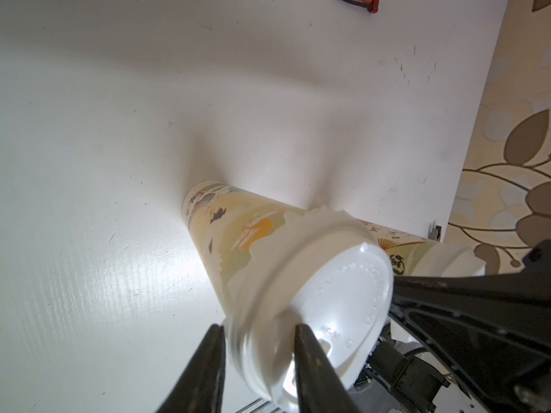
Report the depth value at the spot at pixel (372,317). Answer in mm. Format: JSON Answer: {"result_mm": 135}
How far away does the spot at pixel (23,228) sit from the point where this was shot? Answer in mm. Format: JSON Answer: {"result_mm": 163}
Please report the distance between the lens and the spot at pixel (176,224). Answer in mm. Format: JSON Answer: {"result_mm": 228}
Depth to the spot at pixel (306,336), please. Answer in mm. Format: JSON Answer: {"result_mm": 85}
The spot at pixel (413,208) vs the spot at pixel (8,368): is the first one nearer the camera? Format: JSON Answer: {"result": false}
